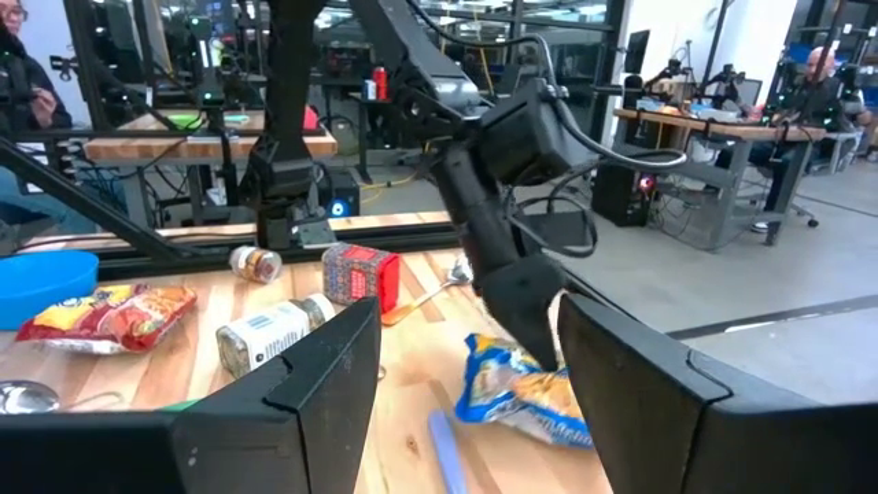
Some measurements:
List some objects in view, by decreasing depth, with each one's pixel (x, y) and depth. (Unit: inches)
black computer tower: [623, 196], 135.5 in
red patterned box: [351, 273], 20.5 in
blue bowl: [30, 284], 19.9 in
red snack bag: [114, 320], 16.3 in
small spice bottle: [246, 343], 15.6 in
blue marker: [447, 456], 13.3 in

